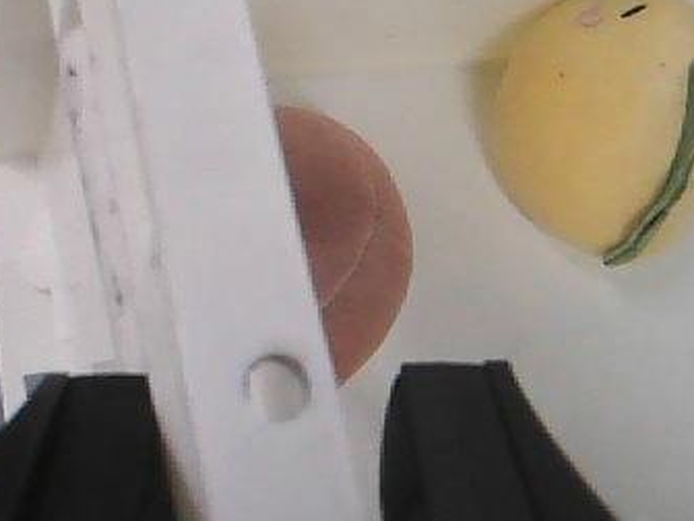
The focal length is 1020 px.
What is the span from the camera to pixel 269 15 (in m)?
0.316

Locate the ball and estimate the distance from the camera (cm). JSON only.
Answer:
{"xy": [354, 255], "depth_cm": 28.3}

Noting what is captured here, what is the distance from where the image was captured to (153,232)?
96 mm

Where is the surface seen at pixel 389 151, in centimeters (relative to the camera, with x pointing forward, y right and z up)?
(36.3, 1.5, 3.9)

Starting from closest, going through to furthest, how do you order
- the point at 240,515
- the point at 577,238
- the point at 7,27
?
the point at 240,515
the point at 7,27
the point at 577,238

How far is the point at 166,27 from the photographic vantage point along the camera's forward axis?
10.1 cm

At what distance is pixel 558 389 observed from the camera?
36.1 centimetres

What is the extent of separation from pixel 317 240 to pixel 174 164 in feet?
0.600

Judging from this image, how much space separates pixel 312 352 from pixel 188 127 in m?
0.025

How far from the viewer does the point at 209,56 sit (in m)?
0.101

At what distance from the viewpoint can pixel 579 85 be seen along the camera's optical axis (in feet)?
1.064

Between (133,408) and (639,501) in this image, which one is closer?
(133,408)

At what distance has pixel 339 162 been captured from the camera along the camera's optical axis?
298 millimetres

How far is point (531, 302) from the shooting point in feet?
1.198

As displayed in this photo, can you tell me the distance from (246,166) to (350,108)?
267mm

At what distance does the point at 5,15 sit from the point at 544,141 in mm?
175

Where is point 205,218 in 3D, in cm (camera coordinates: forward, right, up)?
(9.5, -1.3, 0.4)

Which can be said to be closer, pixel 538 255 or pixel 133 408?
pixel 133 408
